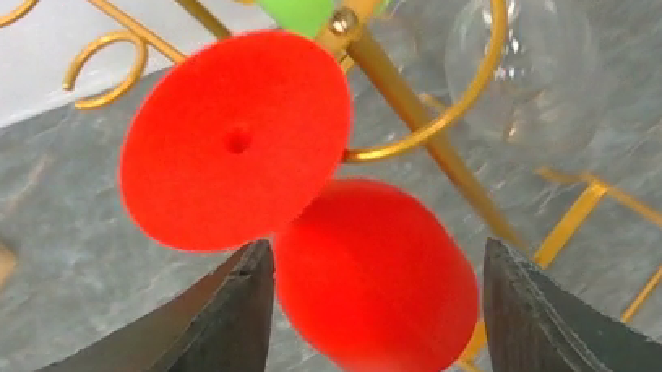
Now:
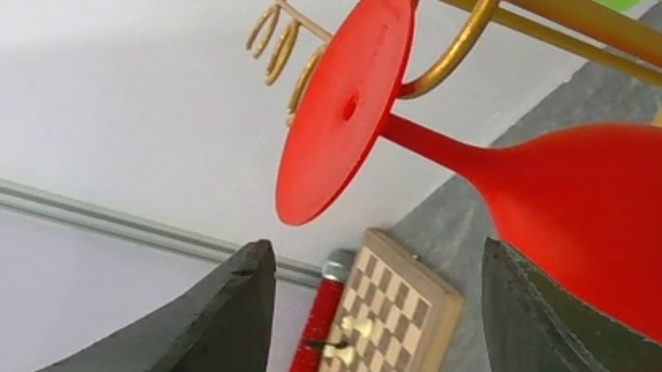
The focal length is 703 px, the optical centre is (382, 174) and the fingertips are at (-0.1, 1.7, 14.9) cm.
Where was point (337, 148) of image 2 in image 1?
[224, 179]
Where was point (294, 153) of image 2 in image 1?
[148, 160]
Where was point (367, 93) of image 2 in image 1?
[276, 140]
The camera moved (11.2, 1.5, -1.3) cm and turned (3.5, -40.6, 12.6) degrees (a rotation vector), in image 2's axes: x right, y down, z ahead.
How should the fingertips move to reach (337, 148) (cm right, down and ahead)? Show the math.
In image 1: (224, 179)
Lens distortion: small
Corrected for the turn = (224, 179) rotated by (-3.5, 40.6, -12.6) degrees = (762, 203)
Shift in x = 762 − 337 = 425 px
Pixels from centre = 762 − 382 = 380 px
Depth = (focal length × move right − pixels from centre × move ahead) ÷ shift = (703 × 11.2 − 380 × (-1.3)) ÷ 425 = (7873.6 − (-494)) ÷ 425 = 8367.6 ÷ 425 = 19.7 cm
Right of the camera = (x − centre x) × depth ÷ focal length = (337 − 382) × 19.7 ÷ 703 = -1.3 cm
Down from the camera = (y − centre y) × depth ÷ focal length = (148 − 174) × 19.7 ÷ 703 = -0.7 cm
From the fingertips = (right, down, depth) − fingertips = (-1.3, -0.7, 19.7) − (-0.1, 1.7, 14.9) = (-1.2, -2.4, 4.8) cm
Between the fingers? no
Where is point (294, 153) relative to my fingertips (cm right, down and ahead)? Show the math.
In image 1: (148, 160)
Lens distortion: small
Corrected for the turn = (148, 160) rotated by (-3.5, 40.6, -12.6) degrees = (673, 199)
Shift in x = 673 − 294 = 379 px
Pixels from centre = 673 − 382 = 291 px
Depth = (focal length × move right − pixels from centre × move ahead) ÷ shift = (703 × 11.2 − 291 × (-1.3)) ÷ 379 = (7873.6 − (-378.3)) ÷ 379 = 8251.9 ÷ 379 = 21.8 cm
Right of the camera = (x − centre x) × depth ÷ focal length = (294 − 382) × 21.8 ÷ 703 = -2.7 cm
Down from the camera = (y − centre y) × depth ÷ focal length = (153 − 174) × 21.8 ÷ 703 = -0.7 cm
From the fingertips = (right, down, depth) − fingertips = (-2.7, -0.7, 21.8) − (-0.1, 1.7, 14.9) = (-2.6, -2.4, 6.9) cm
Between the fingers? no
